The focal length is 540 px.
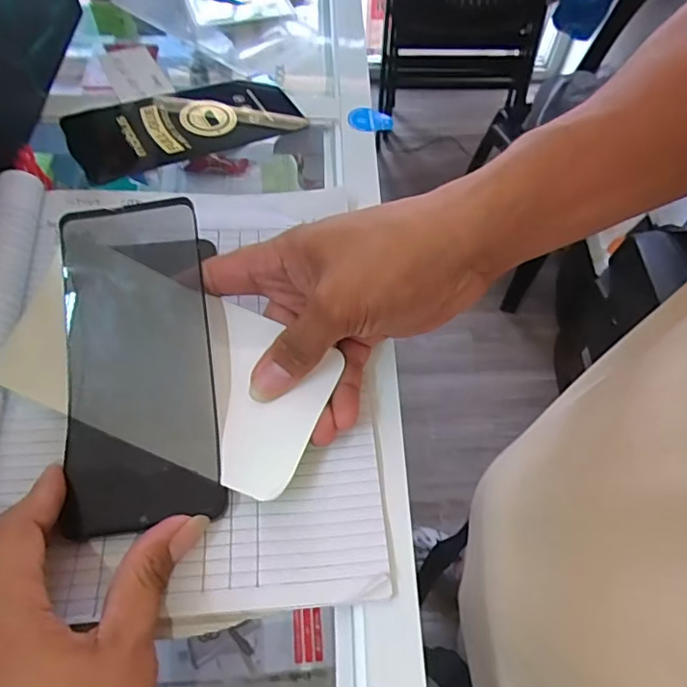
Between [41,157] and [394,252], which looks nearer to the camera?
[394,252]

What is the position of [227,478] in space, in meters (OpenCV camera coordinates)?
(-0.055, 0.064, 0.257)

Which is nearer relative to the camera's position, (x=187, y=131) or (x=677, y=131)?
(x=677, y=131)

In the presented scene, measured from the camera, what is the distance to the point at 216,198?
35.1 centimetres

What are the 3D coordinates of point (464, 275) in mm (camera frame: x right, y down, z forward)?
(56, -32, 252)

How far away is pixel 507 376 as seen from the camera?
4.892 ft

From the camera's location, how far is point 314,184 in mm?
458

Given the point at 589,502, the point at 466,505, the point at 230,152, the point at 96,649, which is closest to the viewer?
the point at 96,649

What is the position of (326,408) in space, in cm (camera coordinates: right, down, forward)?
(-0.8, 3.3, 27.2)

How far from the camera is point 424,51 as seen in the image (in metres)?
1.68

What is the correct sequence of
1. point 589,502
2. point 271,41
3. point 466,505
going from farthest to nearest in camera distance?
point 466,505, point 271,41, point 589,502

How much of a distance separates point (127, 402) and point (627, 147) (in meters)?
0.27

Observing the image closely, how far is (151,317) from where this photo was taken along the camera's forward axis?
279 mm

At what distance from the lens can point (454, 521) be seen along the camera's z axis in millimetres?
1303

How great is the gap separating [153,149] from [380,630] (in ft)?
1.05

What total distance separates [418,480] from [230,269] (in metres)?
1.14

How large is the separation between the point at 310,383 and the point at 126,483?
0.10 meters

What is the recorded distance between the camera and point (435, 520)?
129.3 centimetres

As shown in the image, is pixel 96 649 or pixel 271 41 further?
pixel 271 41

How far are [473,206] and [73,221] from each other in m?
0.20

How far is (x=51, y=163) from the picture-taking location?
0.41 metres

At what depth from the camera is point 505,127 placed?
1359 millimetres

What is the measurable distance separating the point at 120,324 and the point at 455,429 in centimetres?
121.9
